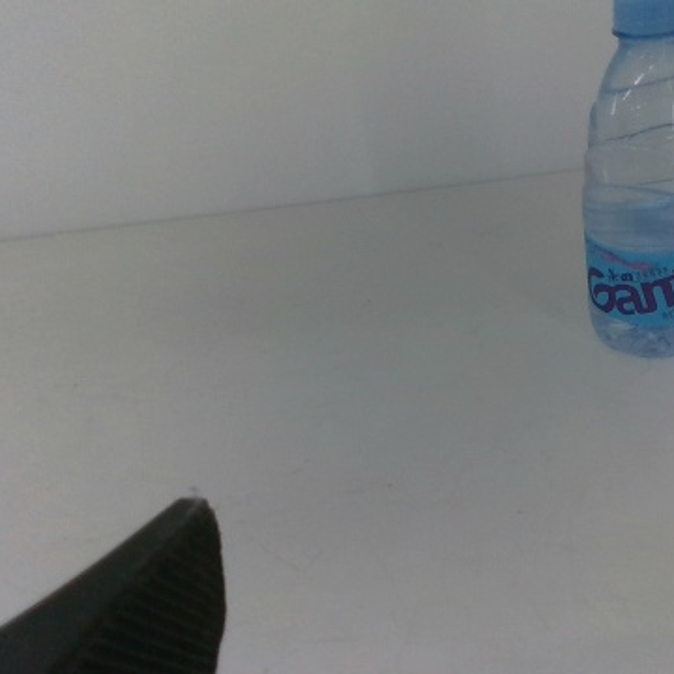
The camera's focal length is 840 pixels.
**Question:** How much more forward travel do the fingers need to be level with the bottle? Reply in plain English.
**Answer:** For the fingertips to be even with the bottle, the arm must advance 267 millimeters.

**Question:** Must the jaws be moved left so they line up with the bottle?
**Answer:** no

